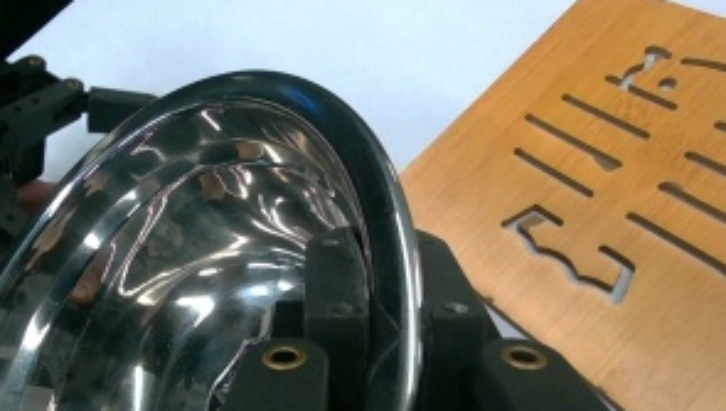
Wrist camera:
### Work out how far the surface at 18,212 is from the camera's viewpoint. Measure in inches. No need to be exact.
8 in.

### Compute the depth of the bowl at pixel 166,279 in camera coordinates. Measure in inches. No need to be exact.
7 in.

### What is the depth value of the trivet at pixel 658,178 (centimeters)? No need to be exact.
19 cm.

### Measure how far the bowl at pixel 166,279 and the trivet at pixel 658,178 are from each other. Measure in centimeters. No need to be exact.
17 cm.

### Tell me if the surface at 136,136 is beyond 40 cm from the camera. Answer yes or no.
No.

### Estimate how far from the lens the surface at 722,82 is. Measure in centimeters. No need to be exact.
20 cm.

